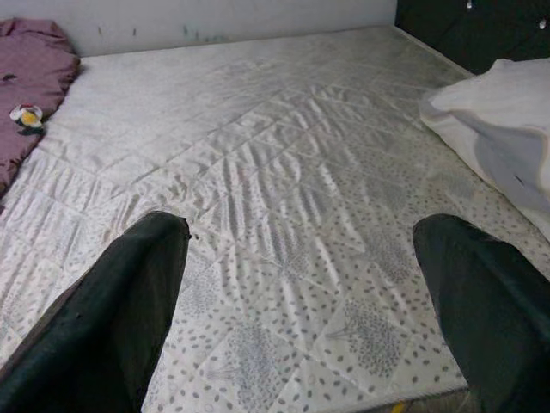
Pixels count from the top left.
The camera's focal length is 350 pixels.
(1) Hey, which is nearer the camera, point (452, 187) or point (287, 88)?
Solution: Point (452, 187).
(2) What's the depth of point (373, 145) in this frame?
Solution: Approx. 31.3 inches.
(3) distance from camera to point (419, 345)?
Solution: Approx. 17.7 inches.
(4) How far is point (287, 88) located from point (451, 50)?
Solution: Approx. 21.6 inches.
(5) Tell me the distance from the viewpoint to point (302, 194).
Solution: Approx. 26.6 inches.
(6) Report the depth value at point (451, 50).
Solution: Approx. 43.6 inches.
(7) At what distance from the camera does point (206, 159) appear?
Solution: Approx. 30.6 inches.
